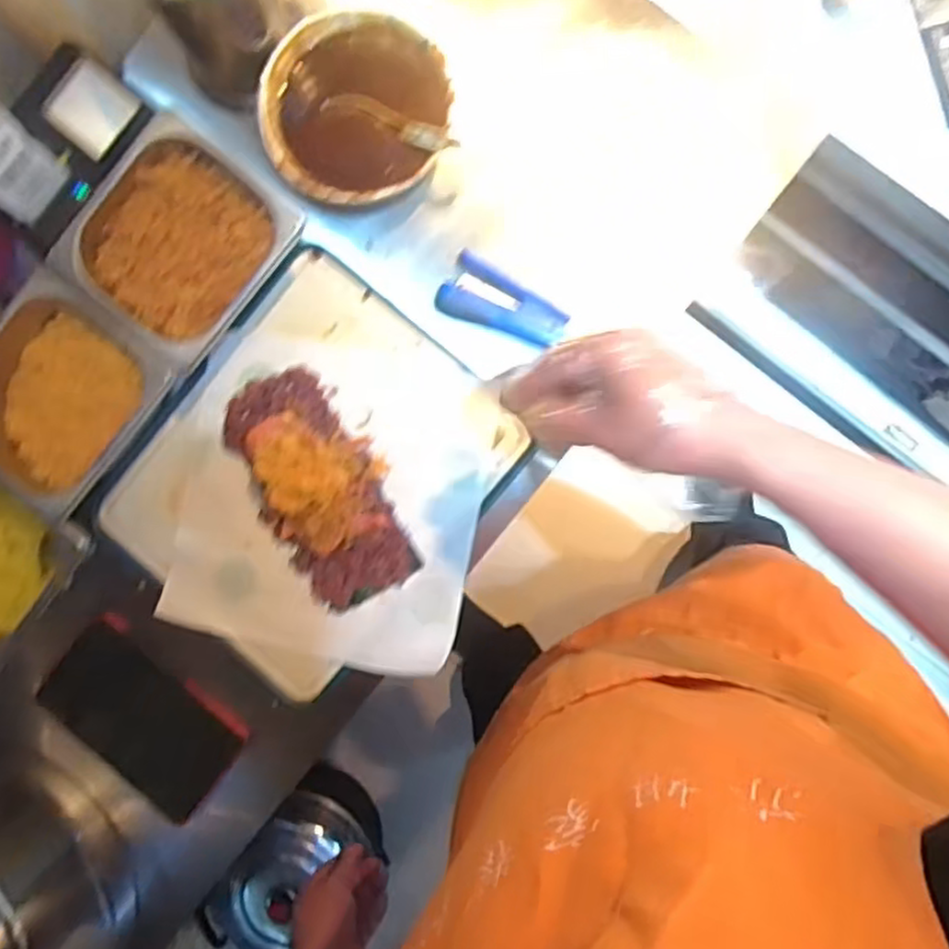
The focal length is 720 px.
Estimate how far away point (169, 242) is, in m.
0.612
